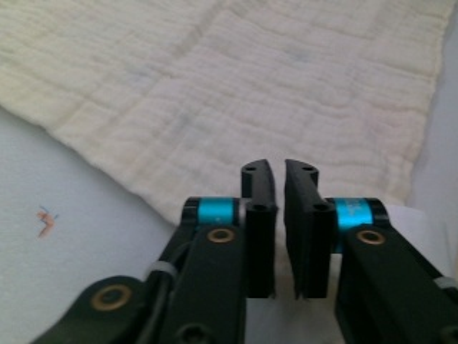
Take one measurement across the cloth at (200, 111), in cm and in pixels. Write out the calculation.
Actual size ≈ 21.8 cm
Edges: (10, 111), (428, 111)
Apparent size = 428 - 10 = 418 px
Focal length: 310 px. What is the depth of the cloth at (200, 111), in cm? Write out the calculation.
Distance from the camera = focal length · actual size / apparent size = 310 · 21.8 / 418 = 16.2 cm
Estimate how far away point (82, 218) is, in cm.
12.4
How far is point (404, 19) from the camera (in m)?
0.222
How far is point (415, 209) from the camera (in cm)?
13.6
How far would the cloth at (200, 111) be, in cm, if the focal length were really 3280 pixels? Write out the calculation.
Distance from the camera = focal length · actual size / apparent size = 3280 · 21.8 / 418 = 171.1 cm
